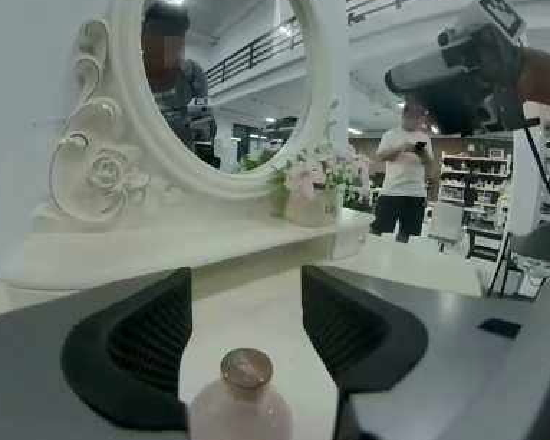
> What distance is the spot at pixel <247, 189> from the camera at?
I'd say 422 mm.
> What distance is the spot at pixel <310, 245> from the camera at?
I'd say 517 mm.
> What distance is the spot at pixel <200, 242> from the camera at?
I'd say 319 mm.
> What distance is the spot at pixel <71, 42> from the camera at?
I'd say 156 mm.
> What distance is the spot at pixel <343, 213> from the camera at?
I'd say 561 mm.
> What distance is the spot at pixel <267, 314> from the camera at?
I'd say 319 mm.
